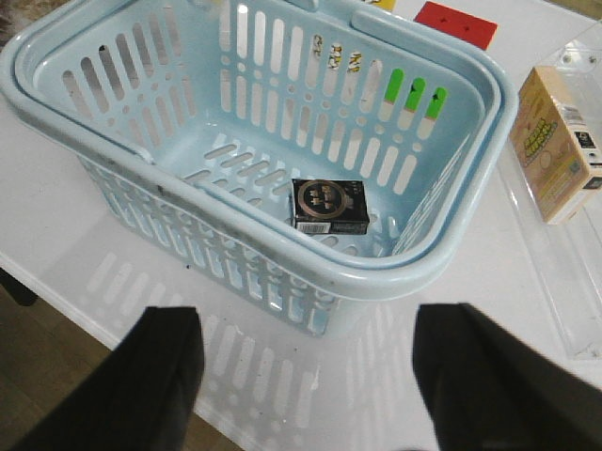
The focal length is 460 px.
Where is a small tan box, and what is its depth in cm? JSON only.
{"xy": [559, 154], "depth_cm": 46.2}
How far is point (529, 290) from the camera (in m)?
0.446
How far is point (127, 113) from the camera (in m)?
0.412
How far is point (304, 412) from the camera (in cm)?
36.9
